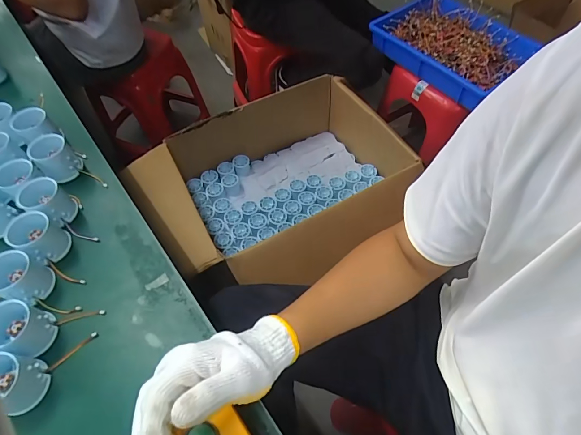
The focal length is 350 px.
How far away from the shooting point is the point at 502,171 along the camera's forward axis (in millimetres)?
266

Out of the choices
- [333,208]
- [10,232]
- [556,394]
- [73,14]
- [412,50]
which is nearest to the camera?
[556,394]

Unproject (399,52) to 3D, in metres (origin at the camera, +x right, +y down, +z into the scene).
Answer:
(0.329, -0.499, 1.059)

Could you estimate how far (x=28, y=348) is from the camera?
0.390 meters

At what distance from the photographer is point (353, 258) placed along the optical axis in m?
0.434

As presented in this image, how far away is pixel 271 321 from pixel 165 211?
0.594 metres

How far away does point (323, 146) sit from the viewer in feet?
4.184

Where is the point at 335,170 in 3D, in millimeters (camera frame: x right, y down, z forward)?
(156, -166, 1231)

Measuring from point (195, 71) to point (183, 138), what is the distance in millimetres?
1399

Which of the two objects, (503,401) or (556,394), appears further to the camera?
(503,401)

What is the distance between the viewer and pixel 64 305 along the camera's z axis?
43.3 centimetres

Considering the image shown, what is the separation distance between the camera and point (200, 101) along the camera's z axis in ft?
4.959

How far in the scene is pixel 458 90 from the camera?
3.170ft

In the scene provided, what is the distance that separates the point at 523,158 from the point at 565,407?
22.1 cm

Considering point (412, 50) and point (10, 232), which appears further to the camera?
point (412, 50)

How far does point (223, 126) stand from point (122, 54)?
40.0 centimetres

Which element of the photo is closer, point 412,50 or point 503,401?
point 503,401

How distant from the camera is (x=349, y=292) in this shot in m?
0.407

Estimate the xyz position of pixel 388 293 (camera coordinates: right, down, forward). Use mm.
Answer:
(120, 93, 431)

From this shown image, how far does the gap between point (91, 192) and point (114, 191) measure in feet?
0.123

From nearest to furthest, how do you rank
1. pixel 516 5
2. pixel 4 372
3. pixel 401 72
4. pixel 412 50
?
pixel 4 372, pixel 412 50, pixel 401 72, pixel 516 5

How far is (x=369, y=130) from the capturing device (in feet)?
3.558

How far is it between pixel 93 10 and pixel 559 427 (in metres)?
1.259
